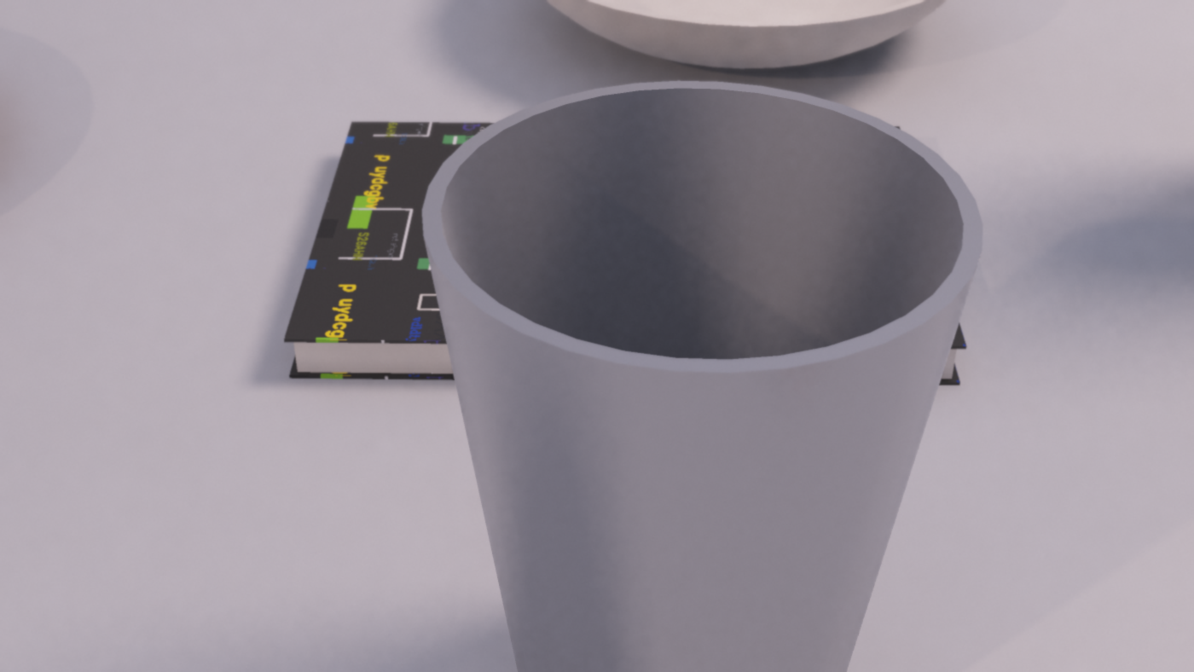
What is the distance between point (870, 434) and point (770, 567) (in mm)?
28

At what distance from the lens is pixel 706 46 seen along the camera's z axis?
1.634 feet

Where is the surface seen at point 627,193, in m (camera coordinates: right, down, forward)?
(0.006, -0.027, 0.285)

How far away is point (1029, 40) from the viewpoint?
0.562m

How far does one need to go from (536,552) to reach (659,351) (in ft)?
0.218

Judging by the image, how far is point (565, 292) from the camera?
0.288 meters

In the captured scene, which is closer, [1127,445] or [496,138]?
[496,138]

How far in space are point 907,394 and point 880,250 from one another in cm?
4.9

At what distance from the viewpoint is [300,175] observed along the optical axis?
1.578 ft

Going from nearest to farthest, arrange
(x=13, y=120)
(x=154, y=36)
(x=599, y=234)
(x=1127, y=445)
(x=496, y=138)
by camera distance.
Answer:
(x=496, y=138) < (x=599, y=234) < (x=1127, y=445) < (x=13, y=120) < (x=154, y=36)

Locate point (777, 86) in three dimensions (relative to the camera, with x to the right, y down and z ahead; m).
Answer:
(0.063, -0.087, 0.531)

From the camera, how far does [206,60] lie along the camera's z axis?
0.547 metres

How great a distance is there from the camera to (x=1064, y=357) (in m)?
0.403

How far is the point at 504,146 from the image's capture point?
0.265m

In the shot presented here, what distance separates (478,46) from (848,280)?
0.307m

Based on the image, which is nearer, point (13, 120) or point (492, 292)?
point (492, 292)

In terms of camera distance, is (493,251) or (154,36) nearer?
(493,251)

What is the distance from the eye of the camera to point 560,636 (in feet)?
0.854

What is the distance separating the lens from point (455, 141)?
47.3 cm

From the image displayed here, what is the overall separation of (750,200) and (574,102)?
0.039 m

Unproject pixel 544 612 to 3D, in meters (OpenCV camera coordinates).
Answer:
(-0.009, 0.047, 0.260)

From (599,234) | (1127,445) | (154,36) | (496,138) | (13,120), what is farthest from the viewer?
(154,36)

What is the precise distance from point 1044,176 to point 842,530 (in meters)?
0.273
